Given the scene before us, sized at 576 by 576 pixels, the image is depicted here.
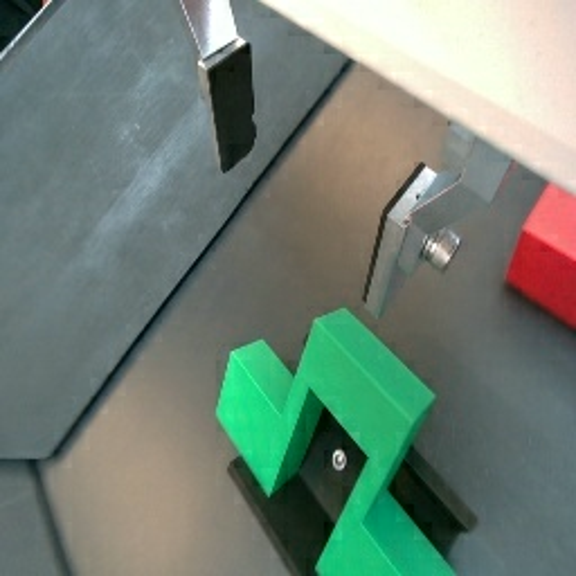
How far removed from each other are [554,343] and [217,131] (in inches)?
9.34

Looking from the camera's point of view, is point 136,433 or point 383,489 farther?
point 136,433

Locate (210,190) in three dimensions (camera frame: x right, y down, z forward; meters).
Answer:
(-0.069, -0.071, 0.341)

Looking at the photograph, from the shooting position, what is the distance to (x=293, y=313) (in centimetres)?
29.7

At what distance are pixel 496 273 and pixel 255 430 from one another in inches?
7.64

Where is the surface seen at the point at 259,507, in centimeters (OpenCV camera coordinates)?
(-1.4, 10.3, 21.8)

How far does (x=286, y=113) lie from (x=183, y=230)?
0.137 meters

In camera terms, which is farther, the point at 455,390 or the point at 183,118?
the point at 183,118

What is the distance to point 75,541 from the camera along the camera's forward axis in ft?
0.948

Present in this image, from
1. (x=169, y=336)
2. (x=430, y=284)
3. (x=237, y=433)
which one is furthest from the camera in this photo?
(x=169, y=336)

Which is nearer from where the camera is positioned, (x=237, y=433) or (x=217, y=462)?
(x=237, y=433)

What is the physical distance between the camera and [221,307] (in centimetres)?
32.2

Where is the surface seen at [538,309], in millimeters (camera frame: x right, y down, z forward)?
(178, 11, 241)

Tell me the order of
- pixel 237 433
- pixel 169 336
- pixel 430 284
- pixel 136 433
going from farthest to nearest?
pixel 169 336 → pixel 136 433 → pixel 430 284 → pixel 237 433

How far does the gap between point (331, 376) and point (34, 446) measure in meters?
0.289

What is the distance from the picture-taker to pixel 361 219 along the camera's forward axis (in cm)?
30.8

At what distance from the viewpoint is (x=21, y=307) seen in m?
0.306

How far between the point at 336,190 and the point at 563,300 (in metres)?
0.182

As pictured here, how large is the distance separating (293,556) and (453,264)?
0.193m

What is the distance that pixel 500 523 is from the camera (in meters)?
0.208

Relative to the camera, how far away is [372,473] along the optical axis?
171 mm

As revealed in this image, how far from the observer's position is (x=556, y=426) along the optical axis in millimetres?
216

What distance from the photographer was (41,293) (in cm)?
30.9
